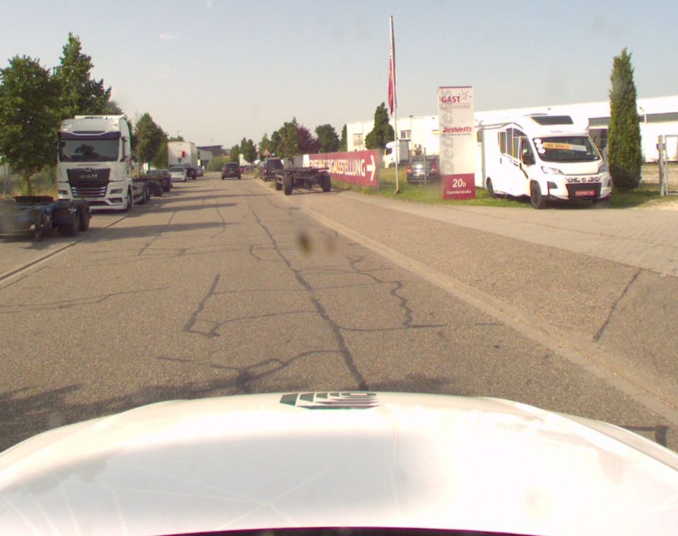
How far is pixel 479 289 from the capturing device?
737 centimetres

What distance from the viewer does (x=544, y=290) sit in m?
7.01

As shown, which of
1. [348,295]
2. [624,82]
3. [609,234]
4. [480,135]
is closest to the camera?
[348,295]

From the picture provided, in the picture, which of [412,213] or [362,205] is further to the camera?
[362,205]

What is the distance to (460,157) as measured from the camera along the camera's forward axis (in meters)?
20.6

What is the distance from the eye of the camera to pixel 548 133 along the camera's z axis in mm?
17113

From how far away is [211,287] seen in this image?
7952 millimetres

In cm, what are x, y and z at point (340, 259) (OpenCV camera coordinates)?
(1, -19, 1013)

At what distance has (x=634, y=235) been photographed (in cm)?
1058

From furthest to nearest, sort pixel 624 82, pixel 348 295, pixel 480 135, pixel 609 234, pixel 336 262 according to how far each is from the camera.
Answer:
1. pixel 480 135
2. pixel 624 82
3. pixel 609 234
4. pixel 336 262
5. pixel 348 295

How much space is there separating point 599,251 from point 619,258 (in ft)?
2.42

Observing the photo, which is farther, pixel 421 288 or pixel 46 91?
pixel 46 91

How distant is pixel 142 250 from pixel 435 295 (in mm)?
7136

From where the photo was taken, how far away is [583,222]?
12931 millimetres

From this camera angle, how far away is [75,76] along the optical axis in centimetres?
2665

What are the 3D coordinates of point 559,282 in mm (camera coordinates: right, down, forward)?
(2655, 142, 7345)

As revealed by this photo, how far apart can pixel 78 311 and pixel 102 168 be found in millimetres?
16292

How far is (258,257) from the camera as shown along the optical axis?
10397mm

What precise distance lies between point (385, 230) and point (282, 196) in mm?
16974

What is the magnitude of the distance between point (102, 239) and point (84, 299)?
7673 mm

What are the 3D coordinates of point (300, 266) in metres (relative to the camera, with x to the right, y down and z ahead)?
(-0.63, -0.05, 9.47)

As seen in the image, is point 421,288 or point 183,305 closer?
point 183,305

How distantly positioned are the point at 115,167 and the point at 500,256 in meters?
16.8
